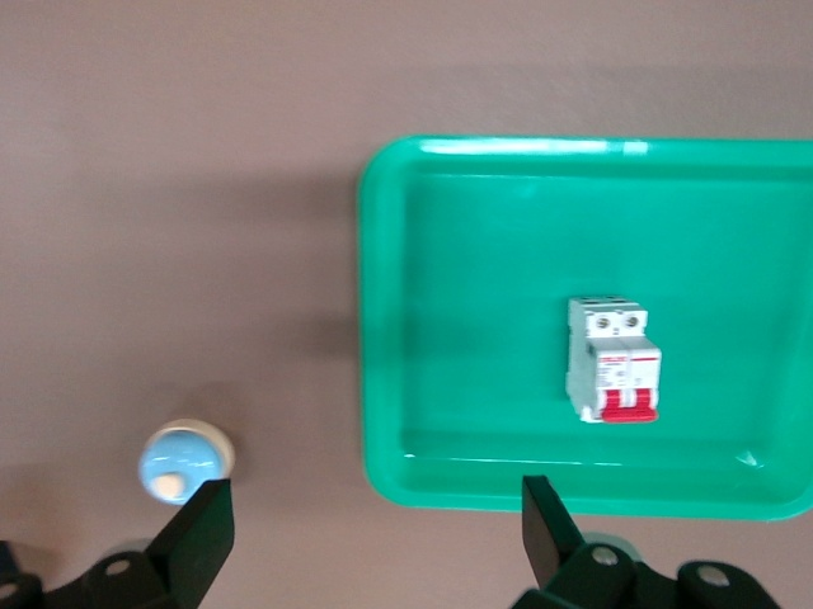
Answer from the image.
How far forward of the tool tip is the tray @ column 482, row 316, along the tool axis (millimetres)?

191

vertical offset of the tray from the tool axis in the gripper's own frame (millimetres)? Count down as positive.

-31

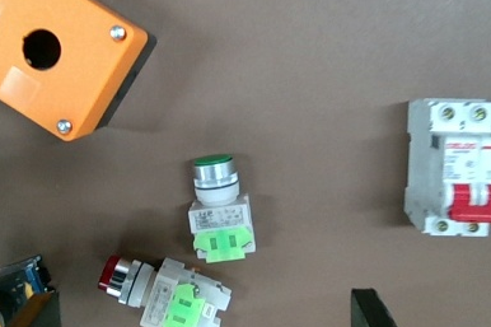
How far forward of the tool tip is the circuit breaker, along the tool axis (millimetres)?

94

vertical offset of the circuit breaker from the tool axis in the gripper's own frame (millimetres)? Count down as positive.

-24

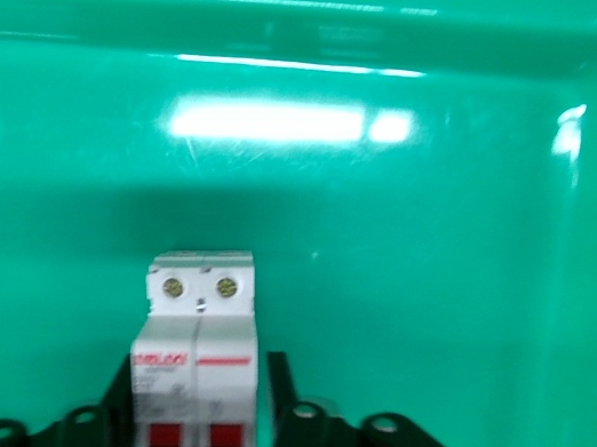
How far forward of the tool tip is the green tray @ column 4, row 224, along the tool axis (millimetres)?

34

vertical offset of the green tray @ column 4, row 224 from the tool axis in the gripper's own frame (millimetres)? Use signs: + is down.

-52

